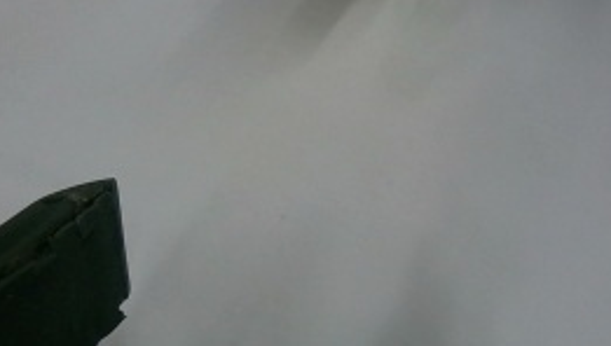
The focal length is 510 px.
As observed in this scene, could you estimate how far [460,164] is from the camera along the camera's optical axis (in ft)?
0.80

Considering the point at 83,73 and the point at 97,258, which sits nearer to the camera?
the point at 97,258

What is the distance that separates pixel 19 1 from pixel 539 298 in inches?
13.24

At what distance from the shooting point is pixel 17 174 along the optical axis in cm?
24.4

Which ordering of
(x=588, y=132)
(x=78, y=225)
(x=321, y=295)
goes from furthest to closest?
(x=588, y=132)
(x=321, y=295)
(x=78, y=225)

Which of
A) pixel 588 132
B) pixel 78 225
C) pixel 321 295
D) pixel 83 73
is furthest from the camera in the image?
pixel 83 73

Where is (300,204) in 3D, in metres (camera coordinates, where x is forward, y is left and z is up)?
(0.231, 0.002, -0.014)

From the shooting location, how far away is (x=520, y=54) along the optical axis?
0.938 ft

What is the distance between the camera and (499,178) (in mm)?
237

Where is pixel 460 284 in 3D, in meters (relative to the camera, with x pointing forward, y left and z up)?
(0.208, -0.064, -0.046)

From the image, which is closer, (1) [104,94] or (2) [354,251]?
(2) [354,251]

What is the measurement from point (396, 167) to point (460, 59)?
0.09m

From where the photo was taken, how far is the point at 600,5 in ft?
1.02

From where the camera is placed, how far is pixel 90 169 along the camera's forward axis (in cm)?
24.4

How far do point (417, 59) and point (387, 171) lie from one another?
8.1 centimetres

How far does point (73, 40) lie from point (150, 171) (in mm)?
111

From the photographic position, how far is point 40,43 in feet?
0.98

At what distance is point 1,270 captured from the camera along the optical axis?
0.208 ft

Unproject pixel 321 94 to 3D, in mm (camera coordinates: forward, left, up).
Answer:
(270, -9, 41)

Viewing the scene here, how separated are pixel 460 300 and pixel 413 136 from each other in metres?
0.09

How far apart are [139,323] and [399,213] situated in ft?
0.39

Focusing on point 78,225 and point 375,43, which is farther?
point 375,43

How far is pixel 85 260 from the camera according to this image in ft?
0.26
